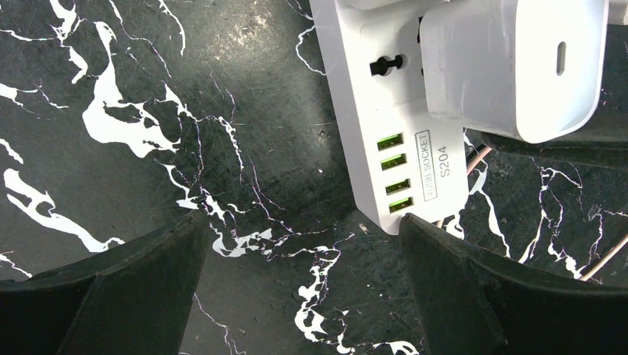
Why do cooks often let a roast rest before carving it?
Resting helps the meat hold on to its juices when it is cut.
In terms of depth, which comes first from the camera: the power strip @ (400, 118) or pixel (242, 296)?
the power strip @ (400, 118)
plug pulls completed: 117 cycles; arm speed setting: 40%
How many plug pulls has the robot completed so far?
117 cycles
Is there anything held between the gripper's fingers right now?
No, the fingers are open with nothing held between them.
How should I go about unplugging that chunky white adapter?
Grip the adapter's body firmly and pull it straight out while steadying the power strip.
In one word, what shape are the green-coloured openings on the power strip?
Rectangular
